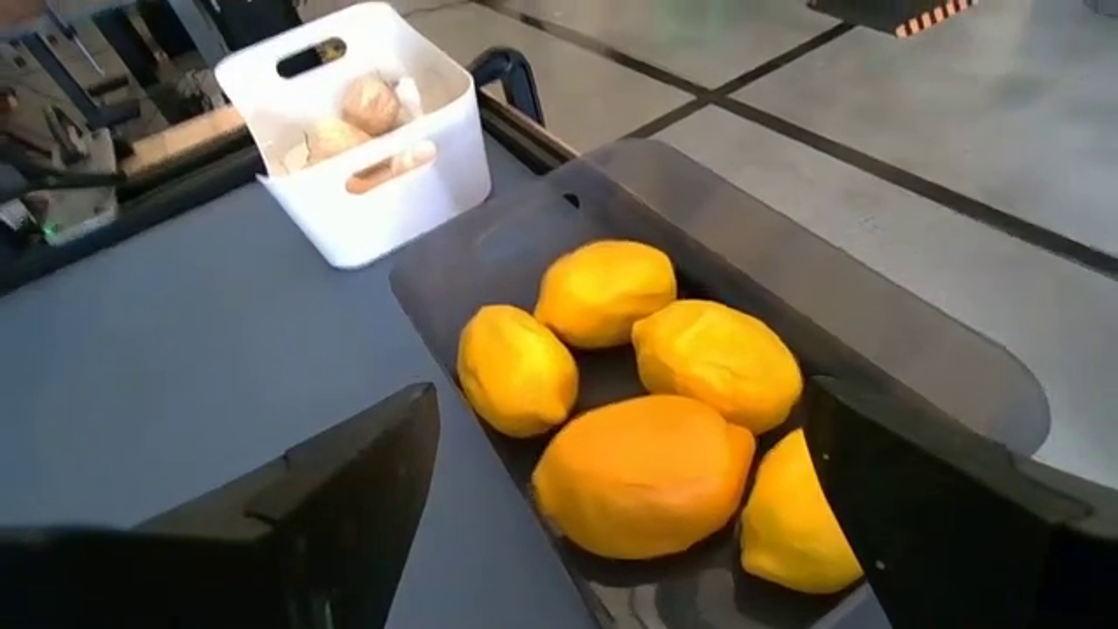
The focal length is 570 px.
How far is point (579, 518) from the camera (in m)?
0.200
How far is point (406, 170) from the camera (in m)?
0.354
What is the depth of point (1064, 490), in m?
0.062
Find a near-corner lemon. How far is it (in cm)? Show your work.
Position in the image: (517, 373)
Endpoints: (475, 411), (552, 334)
Size in the image = sqrt((552 - 475)**2 + (411 - 334)**2) = 109 px
True size ~ 4.7 cm
Distance from the camera = focal length * true size / size in the image = 570 * 4.7 / 109 = 24.6 cm
